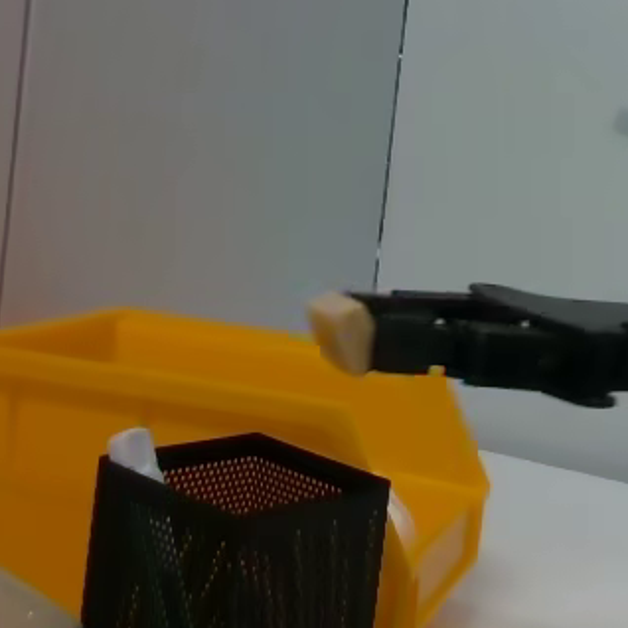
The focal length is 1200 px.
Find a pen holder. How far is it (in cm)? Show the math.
Location: (237, 553)
Edges: (89, 548), (382, 548)
Span in pixels = 382 − 89 = 293 px
True span ≈ 9.6 cm
Distance = focal length × true span / span in pixels = 1200 × 9.6 / 293 = 39.3 cm
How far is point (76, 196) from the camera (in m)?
0.653
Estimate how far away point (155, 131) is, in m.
0.706
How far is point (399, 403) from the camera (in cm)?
60.5
